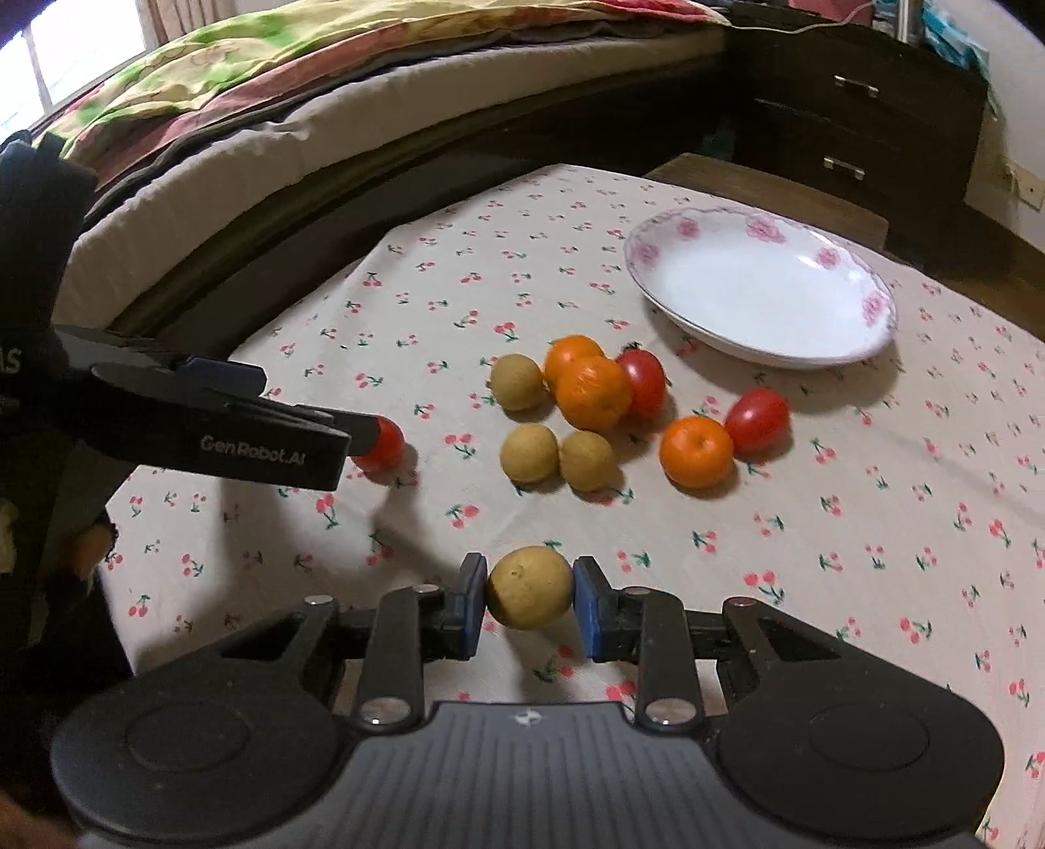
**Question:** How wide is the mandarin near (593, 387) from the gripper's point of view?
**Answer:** 3.4 cm

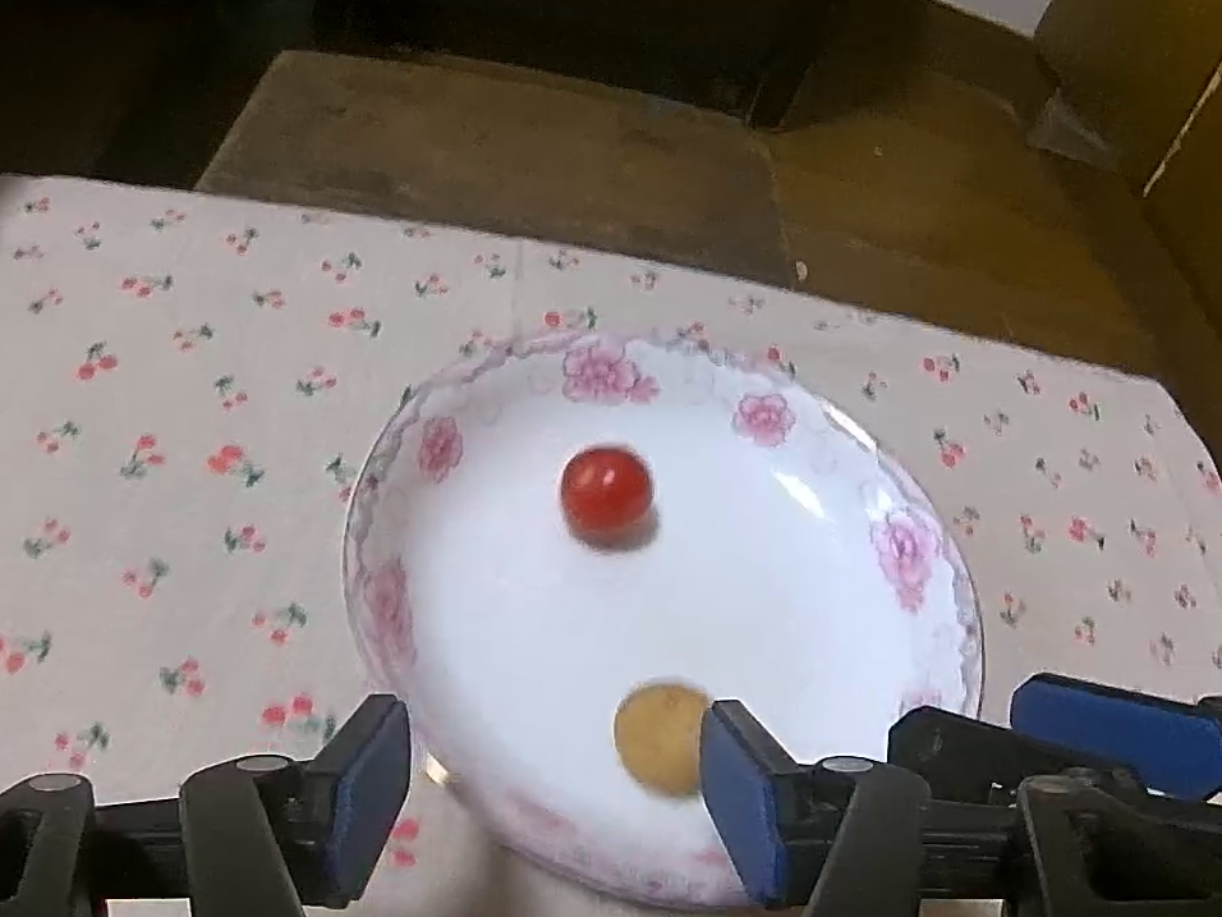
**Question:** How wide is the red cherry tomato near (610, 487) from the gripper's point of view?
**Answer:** 2.8 cm

